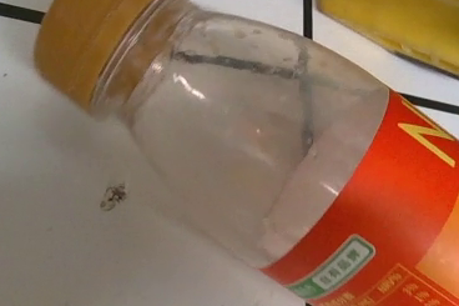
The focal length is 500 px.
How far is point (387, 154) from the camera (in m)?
0.106
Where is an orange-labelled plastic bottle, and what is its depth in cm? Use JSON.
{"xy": [311, 171], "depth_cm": 10.6}
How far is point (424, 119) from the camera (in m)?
0.118
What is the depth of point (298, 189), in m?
0.107
